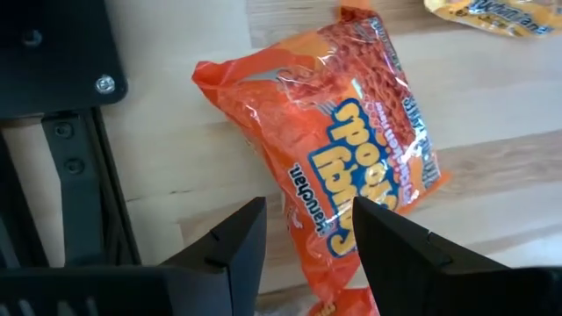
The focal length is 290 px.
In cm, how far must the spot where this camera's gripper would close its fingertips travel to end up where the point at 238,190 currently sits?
9.8

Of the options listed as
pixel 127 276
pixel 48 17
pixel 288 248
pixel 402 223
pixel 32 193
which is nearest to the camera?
pixel 127 276

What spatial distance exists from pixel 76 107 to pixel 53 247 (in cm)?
9.7

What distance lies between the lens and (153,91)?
0.17m

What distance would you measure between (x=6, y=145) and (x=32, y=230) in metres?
0.05

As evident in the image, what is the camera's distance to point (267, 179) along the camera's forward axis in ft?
0.66

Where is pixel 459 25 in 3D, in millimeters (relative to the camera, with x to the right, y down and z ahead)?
(119, -92, 191)

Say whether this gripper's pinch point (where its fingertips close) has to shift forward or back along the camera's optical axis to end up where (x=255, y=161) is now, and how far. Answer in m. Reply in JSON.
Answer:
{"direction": "forward", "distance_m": 0.085}

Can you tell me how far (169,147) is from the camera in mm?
180

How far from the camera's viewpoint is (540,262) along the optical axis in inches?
11.47

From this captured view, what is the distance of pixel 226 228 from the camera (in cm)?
7.7

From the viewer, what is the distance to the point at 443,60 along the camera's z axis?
0.20m

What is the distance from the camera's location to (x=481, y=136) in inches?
8.82

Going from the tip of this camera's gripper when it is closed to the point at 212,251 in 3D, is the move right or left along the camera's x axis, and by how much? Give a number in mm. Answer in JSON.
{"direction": "left", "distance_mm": 26}

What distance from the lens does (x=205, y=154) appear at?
7.31 inches

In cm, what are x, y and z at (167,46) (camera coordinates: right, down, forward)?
(-6.7, -6.5, 16.2)

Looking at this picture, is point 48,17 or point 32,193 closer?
point 48,17

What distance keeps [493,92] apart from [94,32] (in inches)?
10.39

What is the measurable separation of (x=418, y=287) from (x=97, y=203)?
16.4 cm

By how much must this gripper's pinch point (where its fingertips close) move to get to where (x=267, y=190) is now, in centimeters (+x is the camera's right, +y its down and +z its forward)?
(-2.2, 0.2, 9.3)

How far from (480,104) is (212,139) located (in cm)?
20.0

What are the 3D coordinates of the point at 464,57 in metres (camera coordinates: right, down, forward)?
(0.128, -0.073, 0.199)

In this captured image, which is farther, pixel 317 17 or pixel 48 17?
pixel 317 17

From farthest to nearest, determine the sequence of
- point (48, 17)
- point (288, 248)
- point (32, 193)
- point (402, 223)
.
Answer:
point (288, 248), point (32, 193), point (48, 17), point (402, 223)

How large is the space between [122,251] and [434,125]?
0.23 metres

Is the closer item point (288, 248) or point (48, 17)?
point (48, 17)

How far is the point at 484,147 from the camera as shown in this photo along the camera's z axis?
22.8 cm
